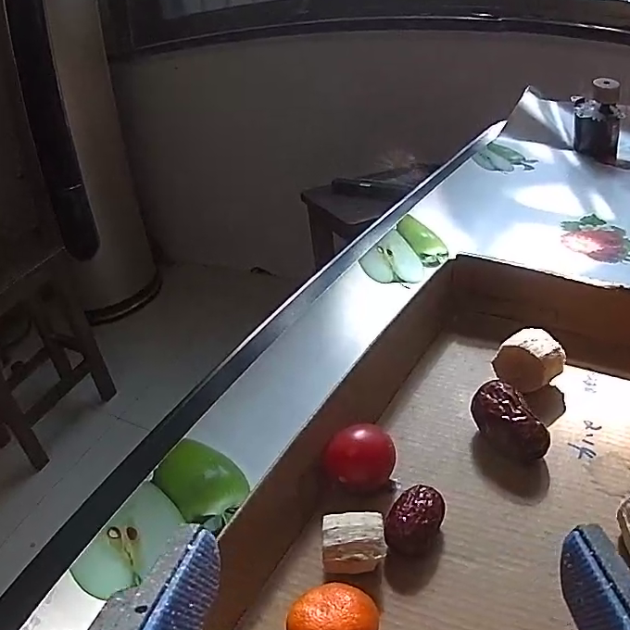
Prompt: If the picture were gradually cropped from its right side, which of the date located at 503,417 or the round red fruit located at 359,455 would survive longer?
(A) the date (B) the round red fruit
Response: (B) the round red fruit

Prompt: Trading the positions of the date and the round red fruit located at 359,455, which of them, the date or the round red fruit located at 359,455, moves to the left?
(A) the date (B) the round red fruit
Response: (A) the date

